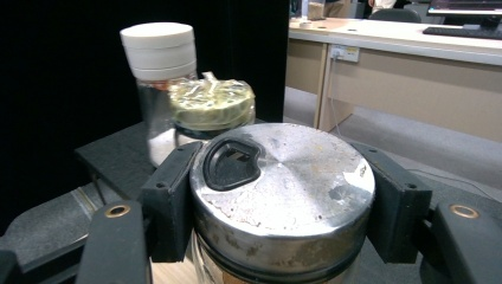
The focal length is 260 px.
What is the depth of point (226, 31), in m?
1.447
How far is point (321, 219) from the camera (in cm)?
6.6
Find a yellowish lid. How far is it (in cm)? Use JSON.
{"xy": [211, 103], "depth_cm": 15.3}
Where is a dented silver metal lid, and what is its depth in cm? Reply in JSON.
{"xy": [284, 178], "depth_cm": 7.7}
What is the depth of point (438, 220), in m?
0.063
